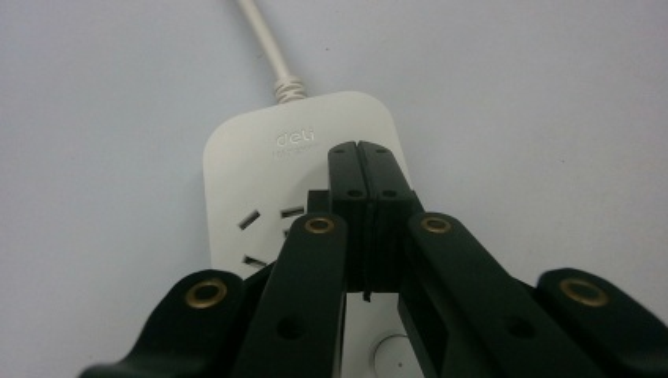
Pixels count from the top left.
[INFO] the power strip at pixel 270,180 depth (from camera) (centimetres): 12.1
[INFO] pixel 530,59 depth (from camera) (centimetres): 15.9
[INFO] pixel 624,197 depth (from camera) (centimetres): 13.7
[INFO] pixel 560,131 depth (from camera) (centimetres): 14.7
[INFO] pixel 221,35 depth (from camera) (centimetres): 18.1
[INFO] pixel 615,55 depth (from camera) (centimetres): 15.5
